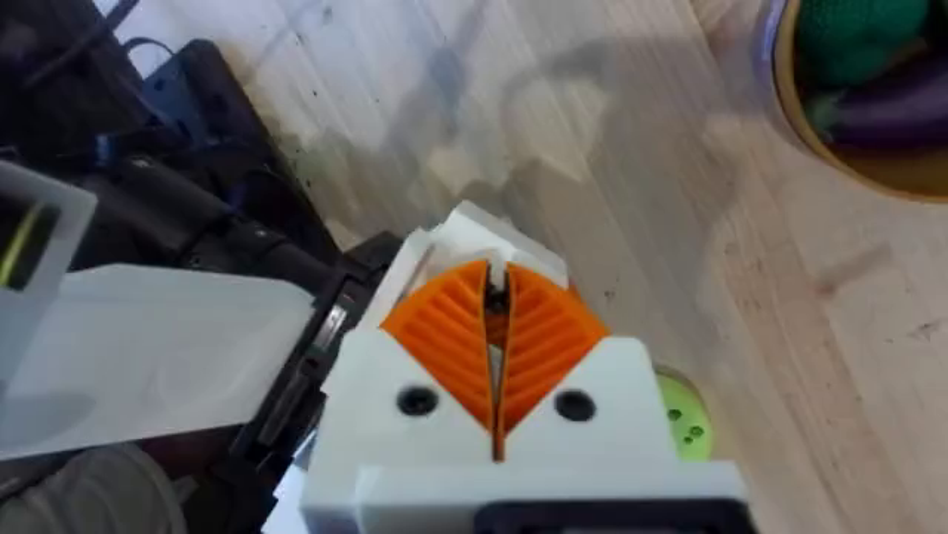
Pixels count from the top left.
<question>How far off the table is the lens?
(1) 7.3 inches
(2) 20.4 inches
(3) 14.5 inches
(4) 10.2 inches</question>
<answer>(3)</answer>
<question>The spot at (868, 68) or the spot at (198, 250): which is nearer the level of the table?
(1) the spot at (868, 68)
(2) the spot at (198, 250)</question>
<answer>(1)</answer>
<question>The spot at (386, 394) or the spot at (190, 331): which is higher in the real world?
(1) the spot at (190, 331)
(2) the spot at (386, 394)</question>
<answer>(2)</answer>
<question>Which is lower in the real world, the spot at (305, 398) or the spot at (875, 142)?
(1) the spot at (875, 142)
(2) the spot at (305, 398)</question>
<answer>(1)</answer>
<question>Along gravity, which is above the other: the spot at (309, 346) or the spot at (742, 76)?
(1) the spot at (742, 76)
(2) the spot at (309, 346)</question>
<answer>(2)</answer>
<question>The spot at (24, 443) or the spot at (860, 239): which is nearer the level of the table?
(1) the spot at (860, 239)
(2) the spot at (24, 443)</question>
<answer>(1)</answer>
